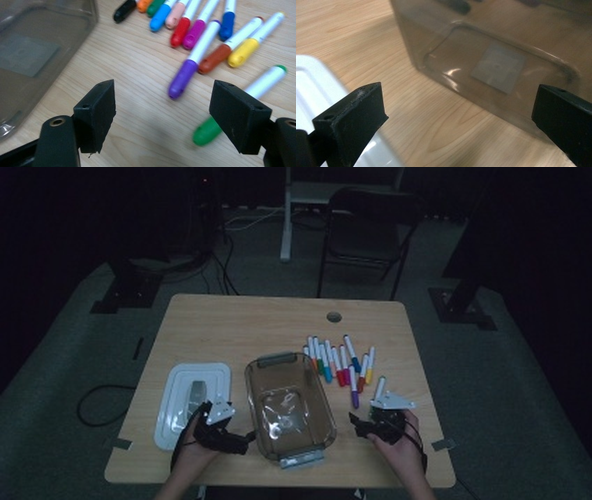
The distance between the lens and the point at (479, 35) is 0.23 metres.
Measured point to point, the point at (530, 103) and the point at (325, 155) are 0.18 metres apart.
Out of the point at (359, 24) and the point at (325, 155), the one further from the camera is the point at (359, 24).
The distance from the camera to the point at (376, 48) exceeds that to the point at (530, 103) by 0.03 metres.
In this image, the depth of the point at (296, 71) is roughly 0.18 metres.
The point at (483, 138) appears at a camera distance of 0.15 metres.
